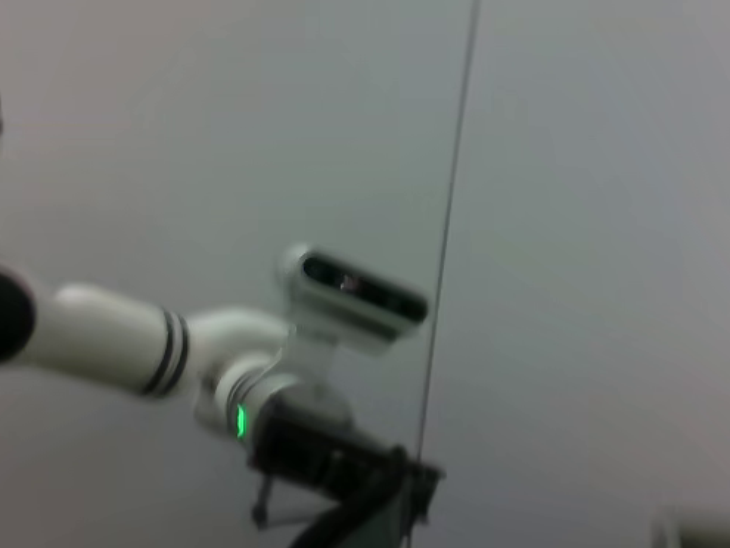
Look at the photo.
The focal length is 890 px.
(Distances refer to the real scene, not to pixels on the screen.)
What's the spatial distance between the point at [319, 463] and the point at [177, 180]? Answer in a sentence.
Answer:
The distance is about 0.314 m.
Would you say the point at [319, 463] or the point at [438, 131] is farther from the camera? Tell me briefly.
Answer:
The point at [438, 131].
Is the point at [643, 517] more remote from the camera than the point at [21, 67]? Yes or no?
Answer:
Yes.
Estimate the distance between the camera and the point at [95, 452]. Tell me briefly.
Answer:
0.717 m, roughly.
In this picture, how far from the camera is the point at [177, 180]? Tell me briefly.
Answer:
0.727 m.
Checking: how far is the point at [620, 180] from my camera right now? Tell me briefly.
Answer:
0.805 m from the camera.
